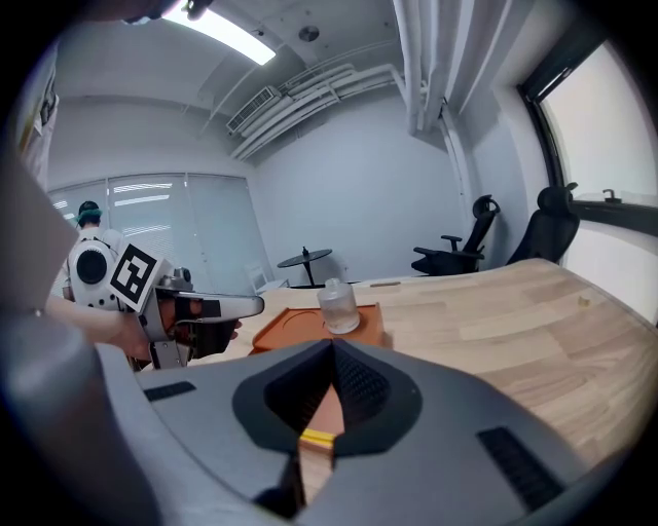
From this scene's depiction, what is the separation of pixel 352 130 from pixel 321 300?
2.448 metres

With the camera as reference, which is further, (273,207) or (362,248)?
(273,207)

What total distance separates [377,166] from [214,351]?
7.440ft

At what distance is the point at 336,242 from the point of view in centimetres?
232.8

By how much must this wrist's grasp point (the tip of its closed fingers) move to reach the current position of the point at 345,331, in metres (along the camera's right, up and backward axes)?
(0.033, -0.072, -0.159)

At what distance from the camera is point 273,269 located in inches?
112.59

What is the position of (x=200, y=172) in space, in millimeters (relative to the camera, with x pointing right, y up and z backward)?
(-1914, 1319, -1686)

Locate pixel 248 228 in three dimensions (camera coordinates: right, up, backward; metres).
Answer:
(-1.417, 0.568, -2.426)

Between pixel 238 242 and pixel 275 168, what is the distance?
1417 millimetres

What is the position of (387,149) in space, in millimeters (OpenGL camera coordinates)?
(717, 1460, -1694)

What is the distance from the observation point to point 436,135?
1.394 m

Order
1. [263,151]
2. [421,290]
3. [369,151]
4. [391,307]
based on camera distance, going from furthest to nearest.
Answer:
[263,151]
[369,151]
[421,290]
[391,307]

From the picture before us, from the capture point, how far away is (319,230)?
2.370 metres

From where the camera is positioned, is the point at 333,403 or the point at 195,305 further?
the point at 333,403

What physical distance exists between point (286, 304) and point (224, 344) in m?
0.478

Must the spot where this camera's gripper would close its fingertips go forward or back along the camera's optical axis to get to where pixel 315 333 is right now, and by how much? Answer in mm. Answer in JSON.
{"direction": "forward", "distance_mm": 178}

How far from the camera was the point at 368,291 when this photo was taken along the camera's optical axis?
0.572 meters

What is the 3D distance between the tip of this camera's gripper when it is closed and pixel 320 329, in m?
0.206

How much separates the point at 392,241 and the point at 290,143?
2.278m

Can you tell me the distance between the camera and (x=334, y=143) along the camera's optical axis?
1919mm

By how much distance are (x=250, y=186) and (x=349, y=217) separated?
1896 millimetres

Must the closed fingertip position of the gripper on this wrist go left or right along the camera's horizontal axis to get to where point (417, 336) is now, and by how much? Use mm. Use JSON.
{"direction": "right", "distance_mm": 189}

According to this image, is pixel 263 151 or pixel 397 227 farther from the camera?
pixel 263 151

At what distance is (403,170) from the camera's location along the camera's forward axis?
1695 millimetres

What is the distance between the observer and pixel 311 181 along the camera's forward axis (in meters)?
2.202

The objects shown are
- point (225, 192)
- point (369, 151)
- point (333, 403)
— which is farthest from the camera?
point (225, 192)

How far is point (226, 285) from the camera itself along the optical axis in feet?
6.545
